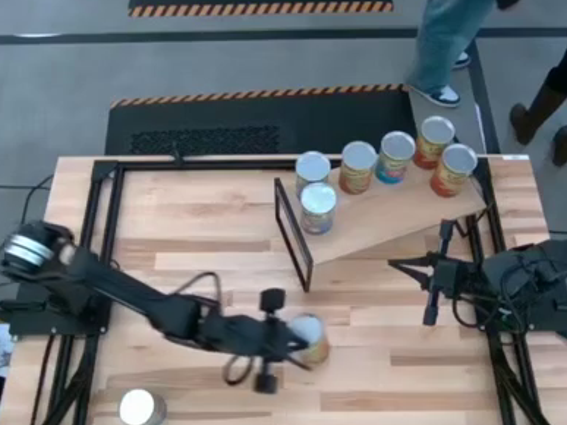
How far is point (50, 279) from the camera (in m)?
0.66
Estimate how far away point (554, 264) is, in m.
0.74
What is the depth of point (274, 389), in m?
0.80
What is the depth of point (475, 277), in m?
0.76
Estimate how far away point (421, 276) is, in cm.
79.4
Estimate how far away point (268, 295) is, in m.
0.85
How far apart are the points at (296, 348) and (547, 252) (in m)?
0.45
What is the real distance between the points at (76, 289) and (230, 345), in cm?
36.9
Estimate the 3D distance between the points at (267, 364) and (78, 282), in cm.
35.3
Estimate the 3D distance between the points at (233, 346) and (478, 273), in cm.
41.2
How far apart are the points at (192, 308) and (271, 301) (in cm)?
14.8
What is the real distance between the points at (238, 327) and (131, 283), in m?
0.18
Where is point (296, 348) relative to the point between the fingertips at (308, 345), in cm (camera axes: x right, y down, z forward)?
-2.3, -0.1, -2.4
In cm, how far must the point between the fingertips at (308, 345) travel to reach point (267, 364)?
9.5
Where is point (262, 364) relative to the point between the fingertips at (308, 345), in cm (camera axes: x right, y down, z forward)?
-8.3, 1.9, -5.8
